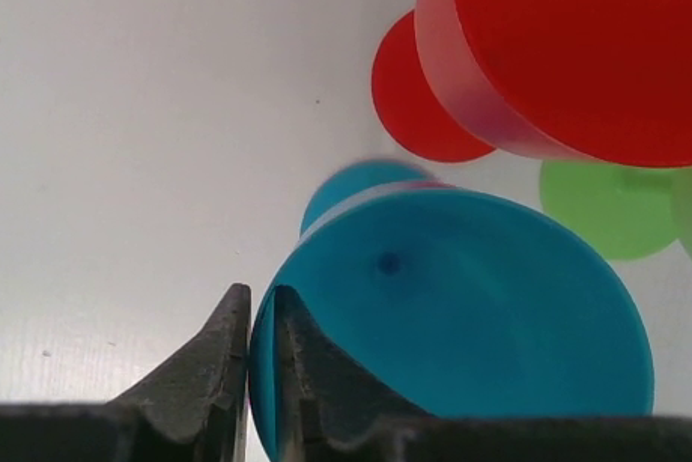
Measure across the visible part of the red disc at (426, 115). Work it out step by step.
Physical size: about 6.5 cm
Endpoints: (382, 42), (453, 161)
Size in the image = sqrt((453 - 382)^2 + (161 - 42)^2) = 139 px
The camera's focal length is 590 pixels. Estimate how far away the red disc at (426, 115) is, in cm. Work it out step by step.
Distance = focal length * physical size / size in the image = 590 * 6.5 / 139 = 27.6 cm
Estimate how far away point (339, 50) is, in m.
0.277
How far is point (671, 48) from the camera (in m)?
0.116
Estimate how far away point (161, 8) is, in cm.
28.0
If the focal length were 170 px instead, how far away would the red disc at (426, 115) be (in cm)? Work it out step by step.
Distance = focal length * physical size / size in the image = 170 * 6.5 / 139 = 7.9 cm
